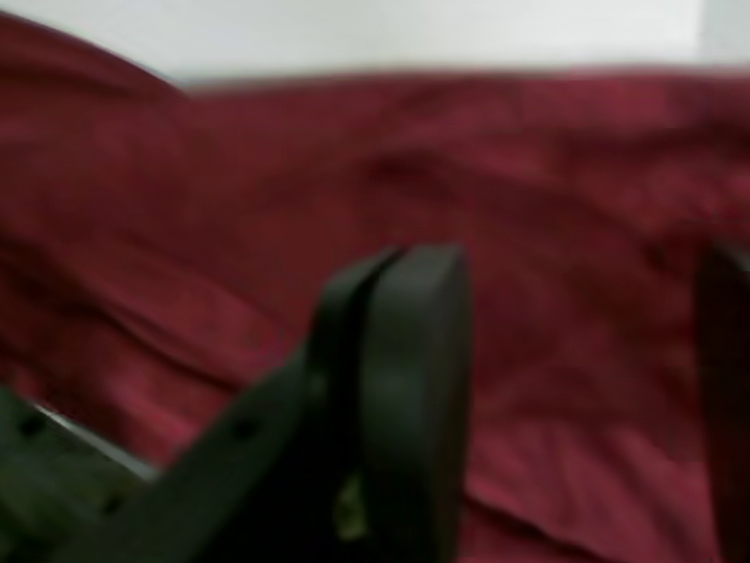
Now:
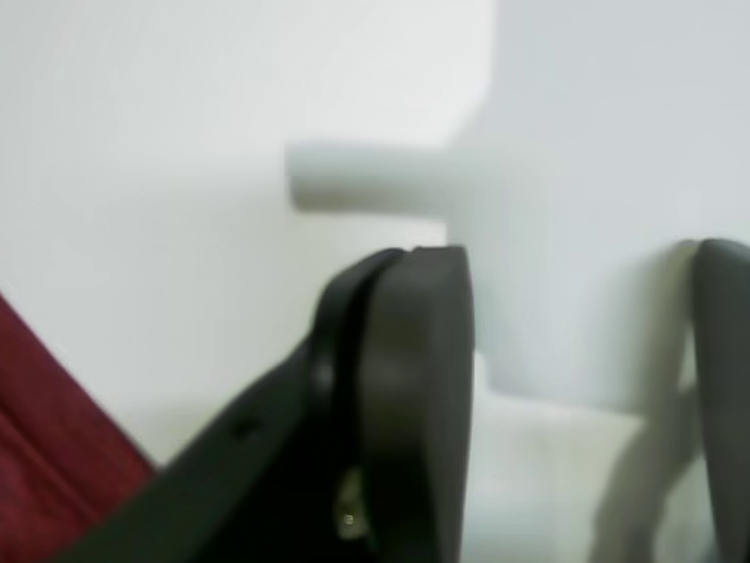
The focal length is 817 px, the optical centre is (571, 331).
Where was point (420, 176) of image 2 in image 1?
out of view
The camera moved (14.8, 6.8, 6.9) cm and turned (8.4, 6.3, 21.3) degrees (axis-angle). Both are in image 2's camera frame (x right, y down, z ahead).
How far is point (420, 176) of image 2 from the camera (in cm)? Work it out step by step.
In image 1: out of view, so can't triangulate
Estimated depth ≈ 12.8 cm
